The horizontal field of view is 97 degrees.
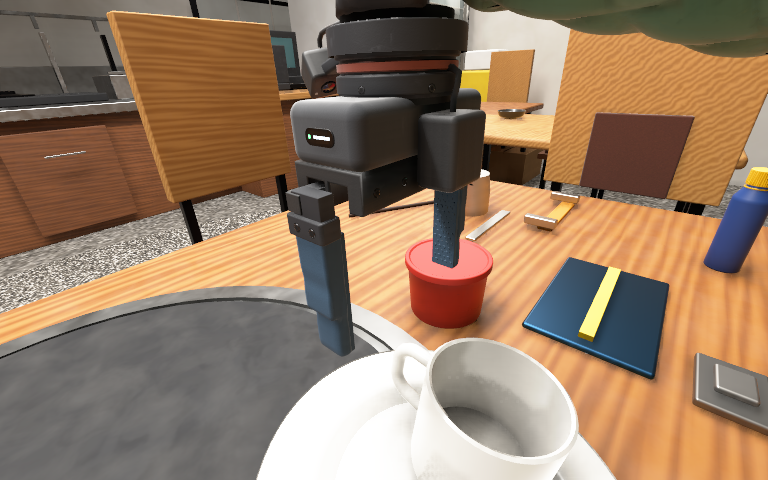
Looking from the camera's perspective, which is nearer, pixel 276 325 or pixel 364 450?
pixel 364 450

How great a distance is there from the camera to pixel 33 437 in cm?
29.6

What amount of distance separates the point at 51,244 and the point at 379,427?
3.32 meters

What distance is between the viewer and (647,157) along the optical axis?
933 millimetres

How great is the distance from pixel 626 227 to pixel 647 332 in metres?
0.37

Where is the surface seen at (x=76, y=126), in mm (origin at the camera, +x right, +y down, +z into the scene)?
(-2214, -817, 2440)

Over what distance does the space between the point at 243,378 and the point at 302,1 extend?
16.873 feet

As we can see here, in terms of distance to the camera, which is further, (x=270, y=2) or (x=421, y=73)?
(x=270, y=2)

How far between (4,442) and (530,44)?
4.74m

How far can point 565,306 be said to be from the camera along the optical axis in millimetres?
462

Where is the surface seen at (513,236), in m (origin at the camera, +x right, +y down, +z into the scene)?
(0.259, -0.007, 0.679)

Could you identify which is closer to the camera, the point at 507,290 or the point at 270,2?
the point at 507,290

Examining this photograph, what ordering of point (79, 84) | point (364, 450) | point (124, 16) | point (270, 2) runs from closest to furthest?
1. point (364, 450)
2. point (124, 16)
3. point (79, 84)
4. point (270, 2)

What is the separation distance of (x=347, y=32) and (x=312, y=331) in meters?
0.34

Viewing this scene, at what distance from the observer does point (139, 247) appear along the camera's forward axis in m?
2.42

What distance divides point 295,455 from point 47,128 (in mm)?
3208

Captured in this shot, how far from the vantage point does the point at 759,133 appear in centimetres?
298.3

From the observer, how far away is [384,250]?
643mm

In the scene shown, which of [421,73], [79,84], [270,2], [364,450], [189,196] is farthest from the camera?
[270,2]

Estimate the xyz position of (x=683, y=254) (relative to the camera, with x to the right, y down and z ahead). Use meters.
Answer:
(0.525, 0.025, 0.594)

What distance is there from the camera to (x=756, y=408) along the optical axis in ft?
1.04

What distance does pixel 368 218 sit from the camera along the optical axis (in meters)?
0.79

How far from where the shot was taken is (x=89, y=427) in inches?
11.91
